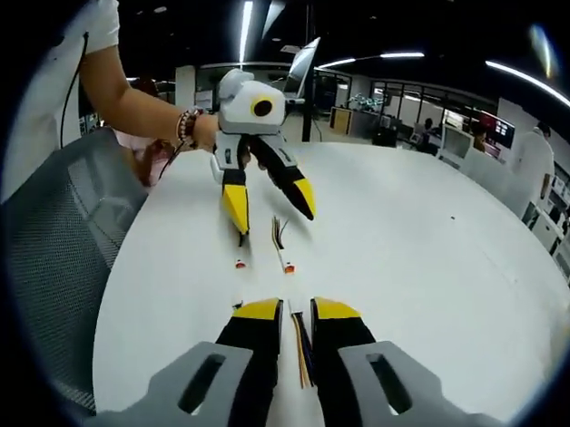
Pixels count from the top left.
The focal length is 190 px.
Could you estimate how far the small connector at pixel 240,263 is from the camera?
About 19.3 centimetres.
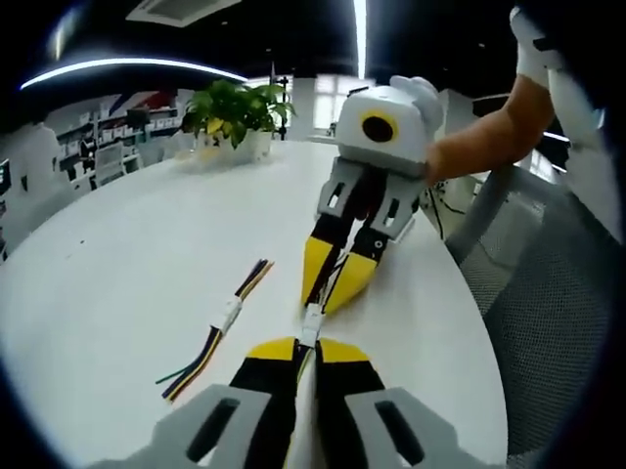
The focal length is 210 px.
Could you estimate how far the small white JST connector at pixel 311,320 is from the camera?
About 13.5 centimetres.
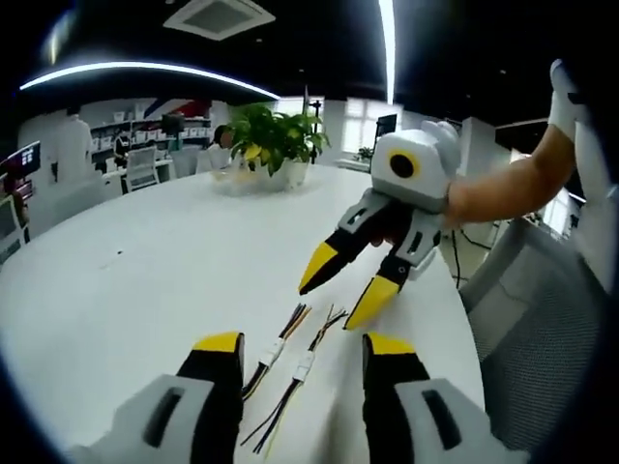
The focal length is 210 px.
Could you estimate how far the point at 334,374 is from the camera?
About 15.5 centimetres.
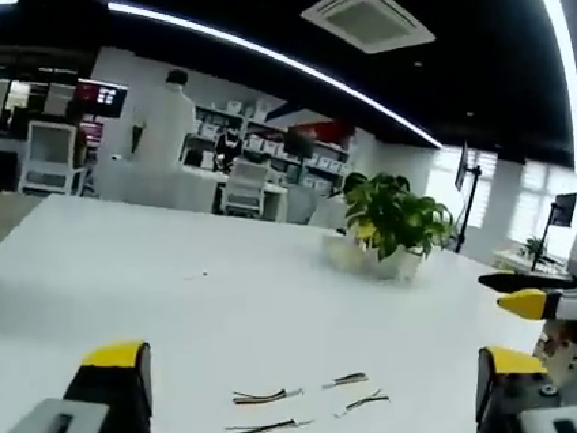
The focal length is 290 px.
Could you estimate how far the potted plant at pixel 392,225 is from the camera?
About 82.0 centimetres.
